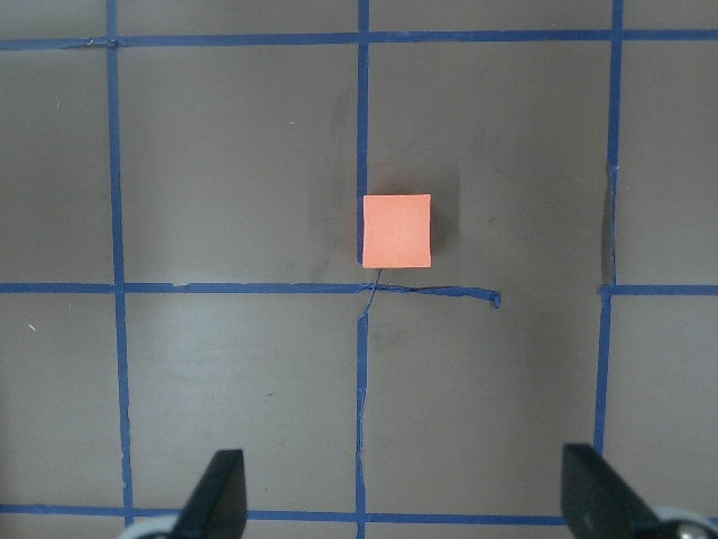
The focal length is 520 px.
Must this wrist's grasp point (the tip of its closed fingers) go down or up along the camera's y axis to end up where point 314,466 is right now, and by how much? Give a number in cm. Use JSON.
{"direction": "down", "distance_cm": 14.6}

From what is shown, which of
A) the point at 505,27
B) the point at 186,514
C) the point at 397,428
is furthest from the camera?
the point at 397,428

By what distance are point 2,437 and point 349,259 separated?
16.35 inches

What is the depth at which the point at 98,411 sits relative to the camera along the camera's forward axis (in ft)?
1.778

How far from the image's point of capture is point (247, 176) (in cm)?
51.1

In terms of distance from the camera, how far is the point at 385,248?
1.494 ft

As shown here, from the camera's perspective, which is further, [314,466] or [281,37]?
[314,466]

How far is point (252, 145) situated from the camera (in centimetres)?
50.7

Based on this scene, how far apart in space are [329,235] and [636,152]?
0.997 feet

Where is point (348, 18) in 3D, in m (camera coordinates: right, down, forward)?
(-0.012, -0.237, 0.493)

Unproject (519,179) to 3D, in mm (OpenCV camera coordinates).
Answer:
(152, -87, 502)

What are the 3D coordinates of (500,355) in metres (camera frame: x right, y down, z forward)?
(0.139, 0.085, 0.520)

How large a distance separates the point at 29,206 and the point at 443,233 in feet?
1.355

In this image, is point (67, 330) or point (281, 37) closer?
point (281, 37)

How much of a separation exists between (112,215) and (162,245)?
0.057 m

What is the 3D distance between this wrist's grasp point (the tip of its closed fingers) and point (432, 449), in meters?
0.397

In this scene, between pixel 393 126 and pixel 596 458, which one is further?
pixel 393 126

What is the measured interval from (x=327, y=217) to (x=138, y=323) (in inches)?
8.69

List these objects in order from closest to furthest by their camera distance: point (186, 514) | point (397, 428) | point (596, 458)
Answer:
point (186, 514) < point (596, 458) < point (397, 428)

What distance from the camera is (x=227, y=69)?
1.643 feet

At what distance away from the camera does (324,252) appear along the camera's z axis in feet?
1.693

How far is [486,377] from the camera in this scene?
52.3 centimetres

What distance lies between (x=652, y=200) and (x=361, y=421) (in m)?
0.357

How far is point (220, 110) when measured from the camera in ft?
1.656

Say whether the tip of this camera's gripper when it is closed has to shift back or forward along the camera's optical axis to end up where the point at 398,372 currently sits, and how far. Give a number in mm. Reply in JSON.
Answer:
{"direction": "forward", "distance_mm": 365}

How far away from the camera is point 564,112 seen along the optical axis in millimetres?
494

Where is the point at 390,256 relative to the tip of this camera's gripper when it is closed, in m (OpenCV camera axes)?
(0.014, -0.069, 0.296)
